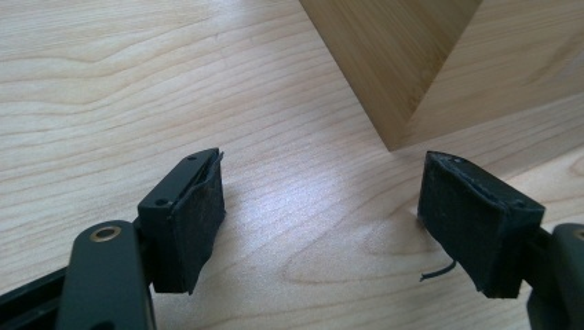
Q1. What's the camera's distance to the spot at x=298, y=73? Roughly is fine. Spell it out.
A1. Five inches.

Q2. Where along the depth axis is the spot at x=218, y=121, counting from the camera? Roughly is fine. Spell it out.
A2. Five inches.

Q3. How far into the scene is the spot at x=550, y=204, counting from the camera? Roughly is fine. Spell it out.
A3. Four inches.

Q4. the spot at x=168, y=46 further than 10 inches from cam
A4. Nope.

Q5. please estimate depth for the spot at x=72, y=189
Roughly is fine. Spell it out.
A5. Four inches.

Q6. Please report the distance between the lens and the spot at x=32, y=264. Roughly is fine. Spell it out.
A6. Four inches.

